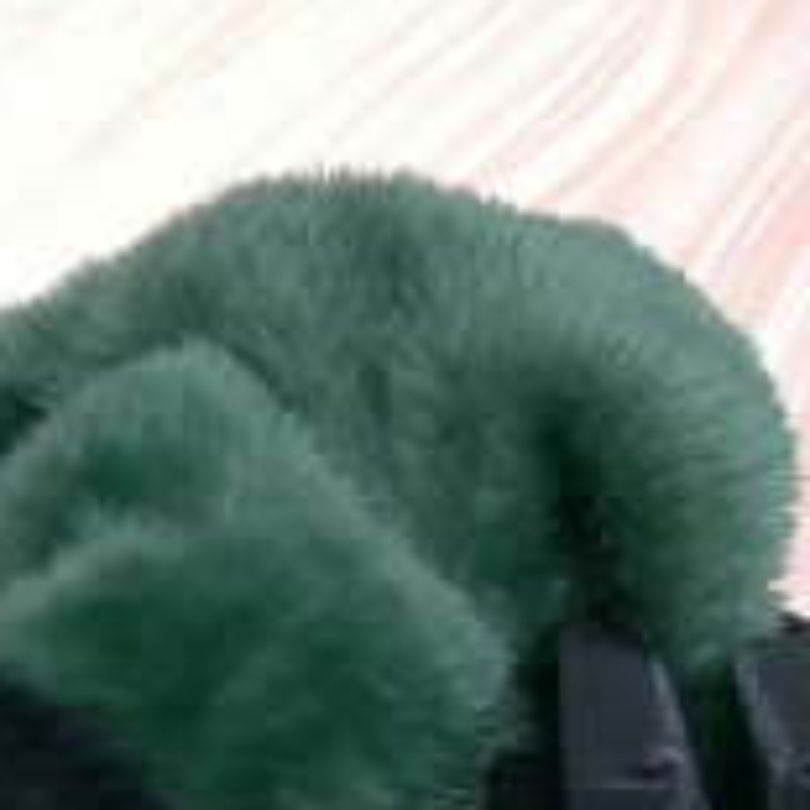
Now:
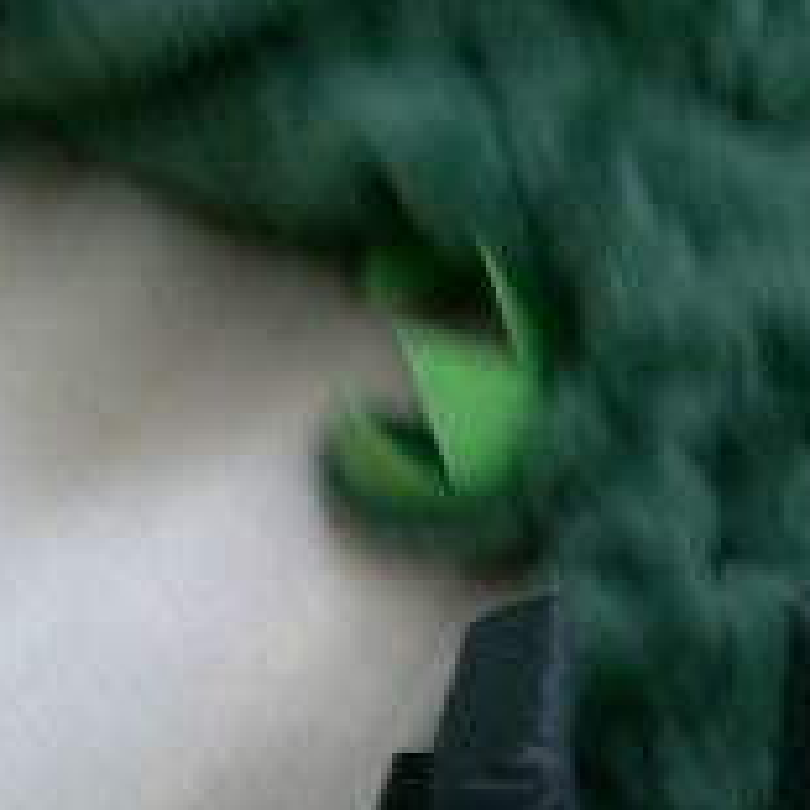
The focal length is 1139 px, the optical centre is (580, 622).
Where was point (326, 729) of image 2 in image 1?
out of view
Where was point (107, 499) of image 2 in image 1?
out of view
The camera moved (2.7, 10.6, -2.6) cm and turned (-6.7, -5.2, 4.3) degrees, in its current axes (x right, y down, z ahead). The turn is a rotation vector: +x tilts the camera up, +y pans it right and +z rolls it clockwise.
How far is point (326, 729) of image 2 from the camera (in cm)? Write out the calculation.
Same point in image 1: out of view, so can't triangulate
Depth ≈ 14.2 cm
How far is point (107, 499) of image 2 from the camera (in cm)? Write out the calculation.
Same point in image 1: out of view, so can't triangulate
Depth ≈ 14.6 cm
